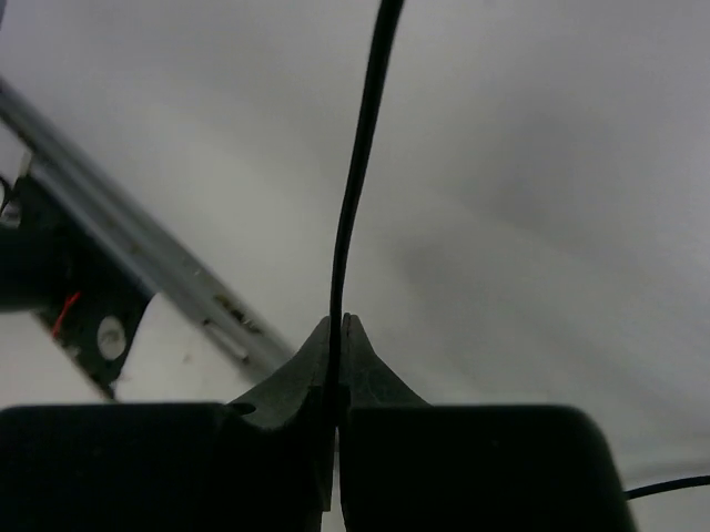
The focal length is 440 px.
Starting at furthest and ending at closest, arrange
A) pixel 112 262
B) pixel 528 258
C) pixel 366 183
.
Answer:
1. pixel 112 262
2. pixel 366 183
3. pixel 528 258

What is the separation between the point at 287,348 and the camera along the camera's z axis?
0.760ft

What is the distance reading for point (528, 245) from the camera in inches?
6.64

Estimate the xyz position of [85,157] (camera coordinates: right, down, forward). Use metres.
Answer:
(-0.206, -0.085, 0.330)

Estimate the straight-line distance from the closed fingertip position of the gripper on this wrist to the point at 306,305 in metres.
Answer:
0.078

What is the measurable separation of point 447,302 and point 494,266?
2.5cm

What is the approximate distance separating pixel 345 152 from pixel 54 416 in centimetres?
19.1

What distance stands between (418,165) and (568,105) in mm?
62

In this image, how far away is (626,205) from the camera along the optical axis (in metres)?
0.152

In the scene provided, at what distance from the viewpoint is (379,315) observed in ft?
0.666

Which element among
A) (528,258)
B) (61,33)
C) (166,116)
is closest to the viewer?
(528,258)

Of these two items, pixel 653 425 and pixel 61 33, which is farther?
pixel 61 33

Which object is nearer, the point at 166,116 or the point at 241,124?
the point at 241,124

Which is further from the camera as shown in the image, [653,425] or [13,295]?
[13,295]

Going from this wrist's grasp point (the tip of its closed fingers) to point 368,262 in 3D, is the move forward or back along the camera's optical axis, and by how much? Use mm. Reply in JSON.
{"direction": "forward", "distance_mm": 56}

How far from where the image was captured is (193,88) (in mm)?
266

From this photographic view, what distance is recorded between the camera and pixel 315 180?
0.220 m

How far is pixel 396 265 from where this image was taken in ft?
0.650

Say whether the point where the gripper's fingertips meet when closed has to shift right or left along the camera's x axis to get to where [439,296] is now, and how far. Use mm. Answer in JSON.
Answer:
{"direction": "right", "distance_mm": 41}

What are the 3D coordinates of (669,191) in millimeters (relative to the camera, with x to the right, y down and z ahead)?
(105, -26, 145)

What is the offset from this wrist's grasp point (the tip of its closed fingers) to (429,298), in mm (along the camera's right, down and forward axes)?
(37, -6, 41)

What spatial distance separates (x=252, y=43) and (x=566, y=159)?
17.8 cm

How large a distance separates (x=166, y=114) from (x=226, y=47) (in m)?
0.062

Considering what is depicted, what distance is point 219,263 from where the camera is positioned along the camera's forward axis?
25.8 cm

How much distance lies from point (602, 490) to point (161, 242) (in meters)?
0.295

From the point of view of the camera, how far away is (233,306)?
25.2cm

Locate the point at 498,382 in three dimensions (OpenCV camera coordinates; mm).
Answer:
(57, 46, 175)
